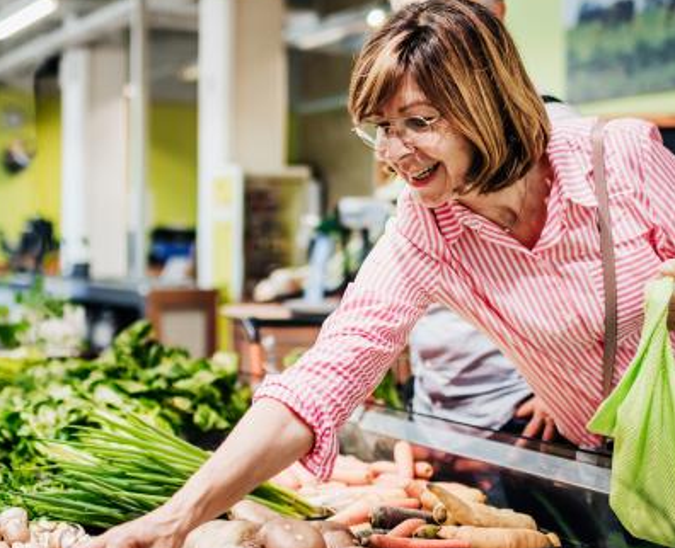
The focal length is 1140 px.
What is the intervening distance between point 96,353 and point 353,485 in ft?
8.35

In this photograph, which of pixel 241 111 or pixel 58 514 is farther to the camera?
pixel 241 111

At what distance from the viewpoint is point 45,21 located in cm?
1517

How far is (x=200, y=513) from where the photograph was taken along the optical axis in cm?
161

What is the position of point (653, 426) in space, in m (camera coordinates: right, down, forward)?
(0.46, 0.22, 1.67)

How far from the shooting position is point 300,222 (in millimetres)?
10573

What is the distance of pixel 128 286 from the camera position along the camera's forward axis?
9665 millimetres

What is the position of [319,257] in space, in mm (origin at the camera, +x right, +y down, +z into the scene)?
(-114, -103, 7262)

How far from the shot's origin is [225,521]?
175cm

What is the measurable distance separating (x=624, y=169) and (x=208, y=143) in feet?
29.8

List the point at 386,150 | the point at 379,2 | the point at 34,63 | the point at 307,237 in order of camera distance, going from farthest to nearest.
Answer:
the point at 34,63 > the point at 379,2 > the point at 307,237 > the point at 386,150

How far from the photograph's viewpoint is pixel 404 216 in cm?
203

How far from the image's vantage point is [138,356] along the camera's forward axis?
360cm

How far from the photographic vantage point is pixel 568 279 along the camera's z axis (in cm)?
195

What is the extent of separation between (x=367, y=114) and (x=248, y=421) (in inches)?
20.1

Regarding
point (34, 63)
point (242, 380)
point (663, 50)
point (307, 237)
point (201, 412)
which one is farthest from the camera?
point (34, 63)

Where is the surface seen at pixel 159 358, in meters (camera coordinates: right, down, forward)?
(-0.56, 0.26, 3.56)

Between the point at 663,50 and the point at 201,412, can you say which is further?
the point at 663,50

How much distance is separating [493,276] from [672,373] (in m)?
0.39

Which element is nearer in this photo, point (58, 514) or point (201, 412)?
point (58, 514)

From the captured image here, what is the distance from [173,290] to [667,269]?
8176mm

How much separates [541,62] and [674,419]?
6.00m

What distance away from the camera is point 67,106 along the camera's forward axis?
1537cm
